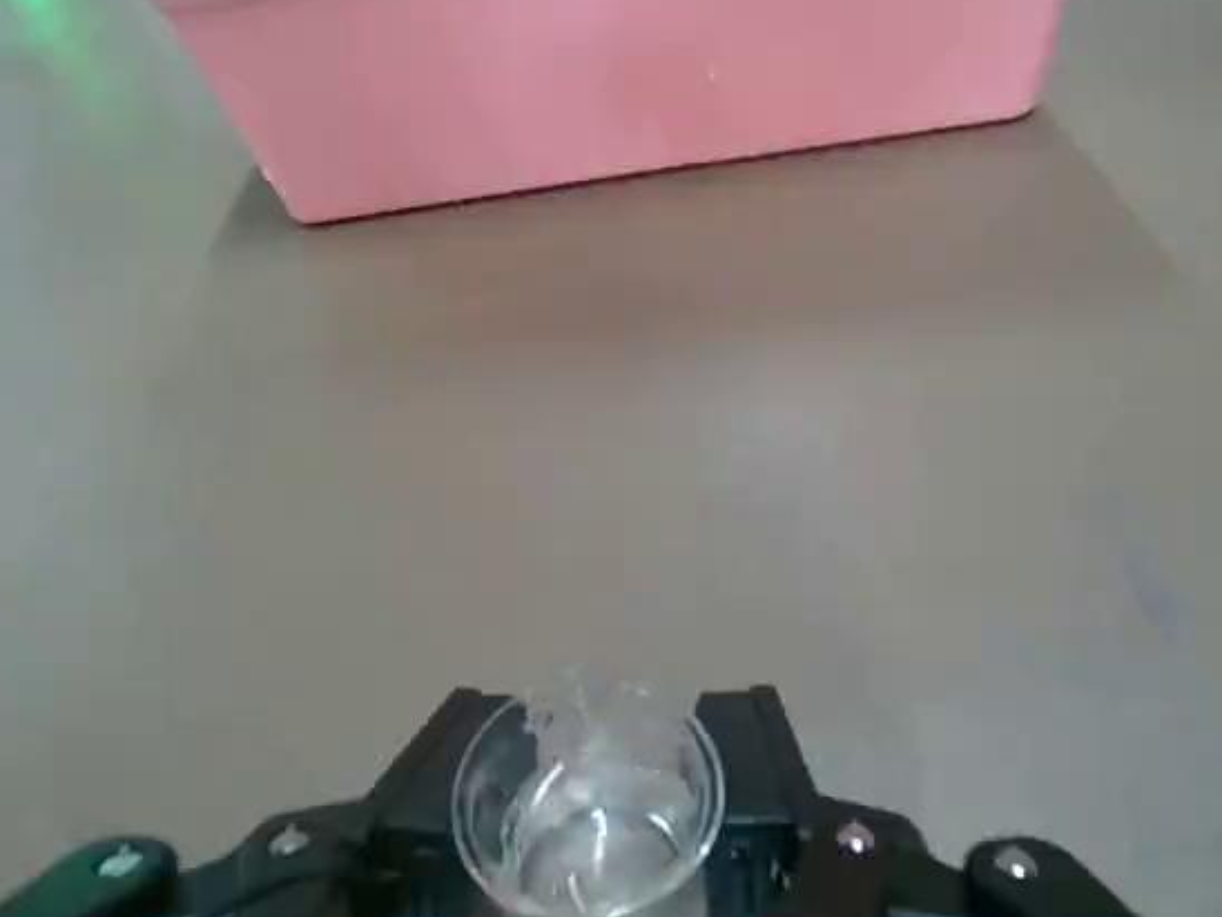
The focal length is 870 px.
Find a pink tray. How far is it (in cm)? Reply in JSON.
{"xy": [614, 72], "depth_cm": 30.5}
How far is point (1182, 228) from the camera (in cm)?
27.5
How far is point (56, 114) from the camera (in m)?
0.477
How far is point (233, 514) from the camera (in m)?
0.244
